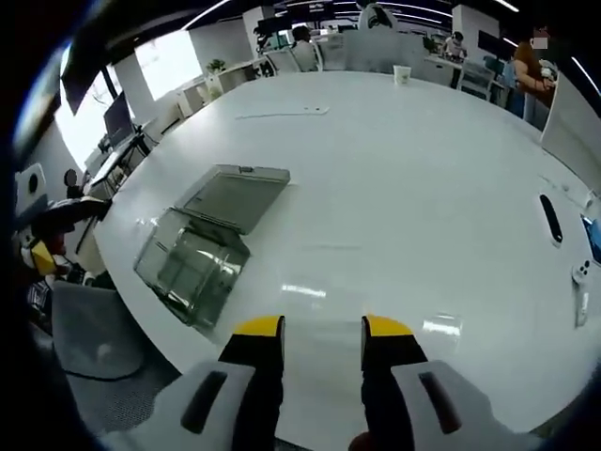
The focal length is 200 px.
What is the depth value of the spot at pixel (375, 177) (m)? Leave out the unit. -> 0.282
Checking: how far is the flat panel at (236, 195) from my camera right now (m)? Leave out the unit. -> 0.276
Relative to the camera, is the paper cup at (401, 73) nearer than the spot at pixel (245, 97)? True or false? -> True.
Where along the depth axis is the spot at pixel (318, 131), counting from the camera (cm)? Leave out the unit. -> 38.5
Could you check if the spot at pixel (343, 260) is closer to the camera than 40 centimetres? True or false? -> True.
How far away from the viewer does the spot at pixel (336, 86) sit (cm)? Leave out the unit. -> 58.5
